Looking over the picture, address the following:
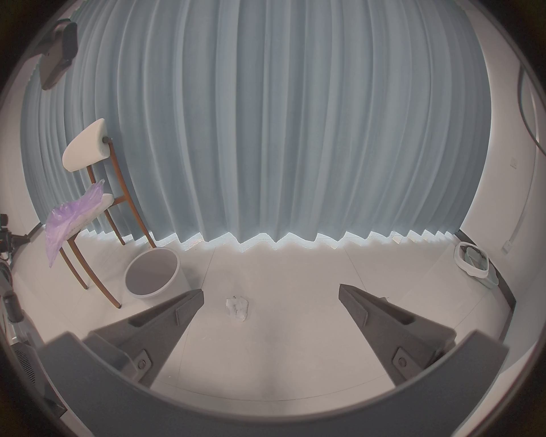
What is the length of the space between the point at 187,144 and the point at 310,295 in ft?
2.775

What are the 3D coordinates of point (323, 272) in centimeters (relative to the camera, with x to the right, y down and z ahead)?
(25.8, 26.9, 68.9)

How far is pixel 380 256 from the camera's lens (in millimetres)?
731

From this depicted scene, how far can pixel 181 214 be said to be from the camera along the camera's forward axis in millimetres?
768

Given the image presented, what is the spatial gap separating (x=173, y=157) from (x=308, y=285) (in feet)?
2.937

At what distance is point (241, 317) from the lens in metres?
0.502

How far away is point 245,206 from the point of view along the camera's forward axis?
756 mm

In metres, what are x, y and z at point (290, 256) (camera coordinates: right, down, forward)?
(0.103, 0.208, 0.800)

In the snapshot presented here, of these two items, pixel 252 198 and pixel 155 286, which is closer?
pixel 155 286

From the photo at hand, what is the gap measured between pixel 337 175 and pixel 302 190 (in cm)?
18.8

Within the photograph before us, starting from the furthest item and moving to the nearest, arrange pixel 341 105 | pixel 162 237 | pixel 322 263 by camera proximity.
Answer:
pixel 162 237 → pixel 322 263 → pixel 341 105

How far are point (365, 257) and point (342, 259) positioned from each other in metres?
0.144

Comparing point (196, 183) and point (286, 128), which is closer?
point (286, 128)

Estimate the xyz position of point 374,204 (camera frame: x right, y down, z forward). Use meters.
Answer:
(0.562, -0.080, 0.712)

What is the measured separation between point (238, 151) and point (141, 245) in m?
0.942

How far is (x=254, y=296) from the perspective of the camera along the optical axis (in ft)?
1.948

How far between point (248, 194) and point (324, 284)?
571mm

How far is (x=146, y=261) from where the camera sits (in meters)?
0.466

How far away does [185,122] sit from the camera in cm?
48.5

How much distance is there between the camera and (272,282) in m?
0.658

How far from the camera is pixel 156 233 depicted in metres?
0.813

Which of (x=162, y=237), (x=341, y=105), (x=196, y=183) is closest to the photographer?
(x=341, y=105)
